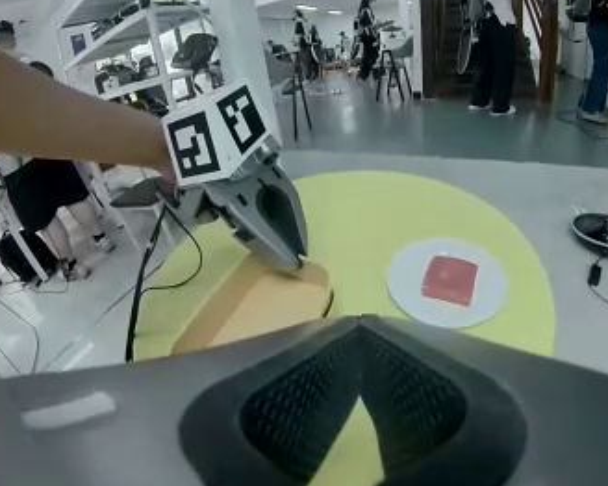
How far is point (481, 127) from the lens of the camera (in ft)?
5.75

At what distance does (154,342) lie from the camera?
0.37 meters

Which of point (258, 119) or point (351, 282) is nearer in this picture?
point (258, 119)

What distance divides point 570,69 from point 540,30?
86.26 inches

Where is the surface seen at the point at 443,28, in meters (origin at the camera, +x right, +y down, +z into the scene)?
(1.924, -3.035, 2.914)

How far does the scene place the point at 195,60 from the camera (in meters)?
1.53

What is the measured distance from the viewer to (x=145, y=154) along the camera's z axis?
10.41 inches

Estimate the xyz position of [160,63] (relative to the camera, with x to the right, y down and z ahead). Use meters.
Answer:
(-0.915, -1.011, 1.428)

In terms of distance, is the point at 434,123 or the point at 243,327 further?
the point at 434,123

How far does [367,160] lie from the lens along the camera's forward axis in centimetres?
177.0

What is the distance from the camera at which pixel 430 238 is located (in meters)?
0.41

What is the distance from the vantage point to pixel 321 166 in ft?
6.54

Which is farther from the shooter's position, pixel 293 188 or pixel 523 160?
pixel 523 160

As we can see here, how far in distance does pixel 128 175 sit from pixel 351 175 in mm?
3039

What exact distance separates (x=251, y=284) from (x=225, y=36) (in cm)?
187.3

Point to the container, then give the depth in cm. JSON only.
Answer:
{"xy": [247, 301], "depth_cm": 33.3}

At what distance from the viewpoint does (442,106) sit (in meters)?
2.32

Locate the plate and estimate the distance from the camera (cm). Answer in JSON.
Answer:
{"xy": [408, 294], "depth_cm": 33.0}

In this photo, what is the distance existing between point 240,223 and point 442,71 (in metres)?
3.67
